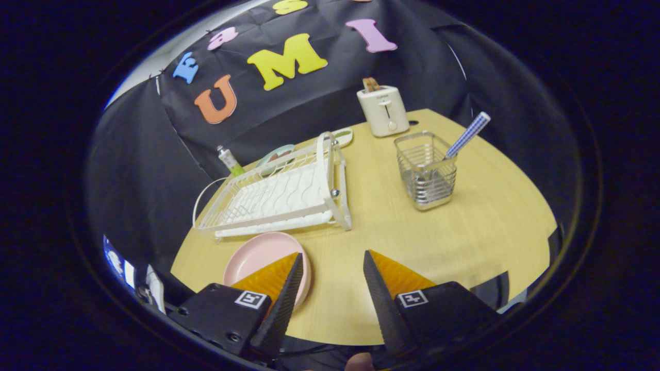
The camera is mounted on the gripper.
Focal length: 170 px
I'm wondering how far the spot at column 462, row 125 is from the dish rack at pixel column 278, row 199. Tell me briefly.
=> About 41.9 inches, straight-line.
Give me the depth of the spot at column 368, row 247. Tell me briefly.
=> Roughly 9.0 inches.
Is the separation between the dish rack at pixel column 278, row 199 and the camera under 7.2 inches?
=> Nope
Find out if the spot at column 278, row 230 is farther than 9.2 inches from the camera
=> Yep
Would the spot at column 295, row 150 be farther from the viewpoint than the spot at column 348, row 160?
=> Yep
